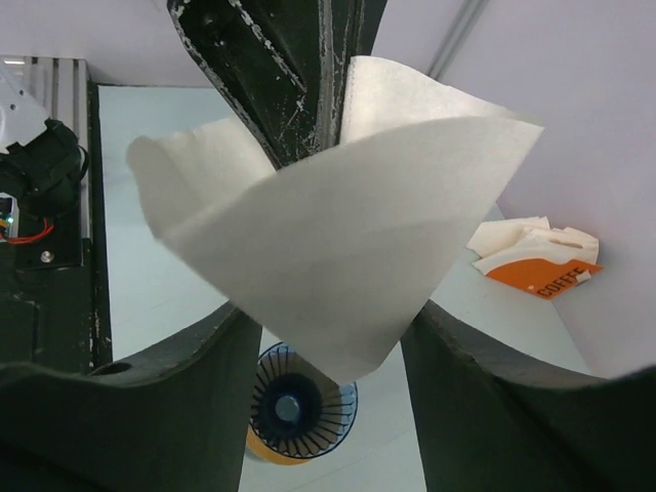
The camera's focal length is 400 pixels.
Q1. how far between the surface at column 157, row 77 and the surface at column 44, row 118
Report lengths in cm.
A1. 38.1 cm

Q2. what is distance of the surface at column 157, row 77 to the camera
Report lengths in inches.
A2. 30.2 in

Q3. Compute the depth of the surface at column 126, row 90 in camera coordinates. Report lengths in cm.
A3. 69.9 cm

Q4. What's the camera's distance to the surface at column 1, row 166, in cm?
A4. 42.4 cm

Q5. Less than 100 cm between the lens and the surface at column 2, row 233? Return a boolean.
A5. true

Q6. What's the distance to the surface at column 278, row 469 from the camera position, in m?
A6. 0.468 m

